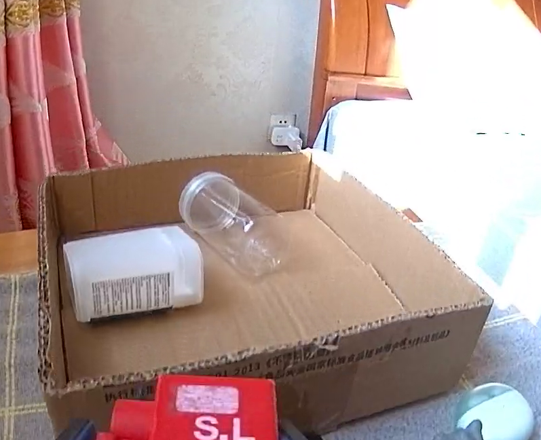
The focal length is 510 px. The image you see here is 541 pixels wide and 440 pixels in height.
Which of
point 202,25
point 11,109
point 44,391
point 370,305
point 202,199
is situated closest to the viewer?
point 44,391

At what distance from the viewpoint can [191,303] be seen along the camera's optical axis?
325mm

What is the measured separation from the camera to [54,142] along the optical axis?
0.986 metres

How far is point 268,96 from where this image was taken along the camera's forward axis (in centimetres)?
154.7

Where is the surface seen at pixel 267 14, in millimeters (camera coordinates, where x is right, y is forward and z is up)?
(12, 1424, 613)

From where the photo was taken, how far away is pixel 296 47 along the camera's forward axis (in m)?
1.507

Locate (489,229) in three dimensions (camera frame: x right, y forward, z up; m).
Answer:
(0.404, 0.874, -0.003)

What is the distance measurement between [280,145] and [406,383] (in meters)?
1.386

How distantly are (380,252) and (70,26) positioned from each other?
2.779 ft

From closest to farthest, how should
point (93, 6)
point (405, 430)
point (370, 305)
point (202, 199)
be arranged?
1. point (405, 430)
2. point (370, 305)
3. point (202, 199)
4. point (93, 6)

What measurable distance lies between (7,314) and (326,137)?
1183mm

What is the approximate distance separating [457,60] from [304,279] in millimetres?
1269

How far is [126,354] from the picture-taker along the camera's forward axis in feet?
0.957

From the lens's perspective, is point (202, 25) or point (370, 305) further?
point (202, 25)

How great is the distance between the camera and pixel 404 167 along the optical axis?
3.679 feet

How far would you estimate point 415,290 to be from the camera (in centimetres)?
35.2

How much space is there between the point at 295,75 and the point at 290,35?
0.129m

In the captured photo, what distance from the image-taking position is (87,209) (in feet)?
1.345

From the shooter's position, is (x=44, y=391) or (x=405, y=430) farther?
(x=405, y=430)

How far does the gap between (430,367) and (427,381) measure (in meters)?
0.016

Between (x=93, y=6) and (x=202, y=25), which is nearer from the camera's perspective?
(x=93, y=6)

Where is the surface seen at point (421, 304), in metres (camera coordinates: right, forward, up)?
(0.108, 0.347, -0.056)

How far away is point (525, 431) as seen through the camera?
0.271 metres
